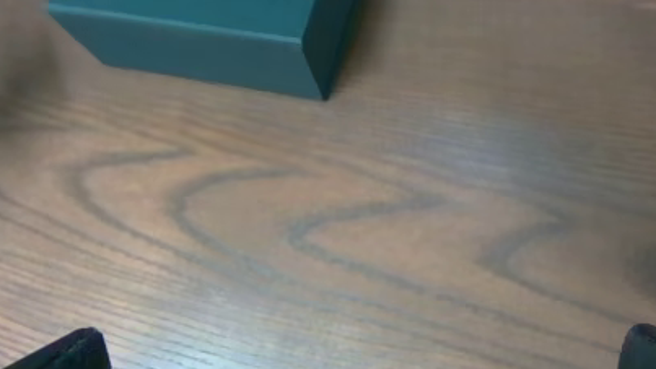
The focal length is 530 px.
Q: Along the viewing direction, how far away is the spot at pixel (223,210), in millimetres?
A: Depth: 397 millimetres.
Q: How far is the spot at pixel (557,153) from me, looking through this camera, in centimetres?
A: Close to 35.8 centimetres.
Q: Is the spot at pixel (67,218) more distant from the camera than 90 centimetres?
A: No.
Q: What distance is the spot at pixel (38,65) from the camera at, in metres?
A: 0.479 metres or so.
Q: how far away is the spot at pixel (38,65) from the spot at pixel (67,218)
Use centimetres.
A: Just about 15.4 centimetres.
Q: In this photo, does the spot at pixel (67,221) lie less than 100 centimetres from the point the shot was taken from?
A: Yes.
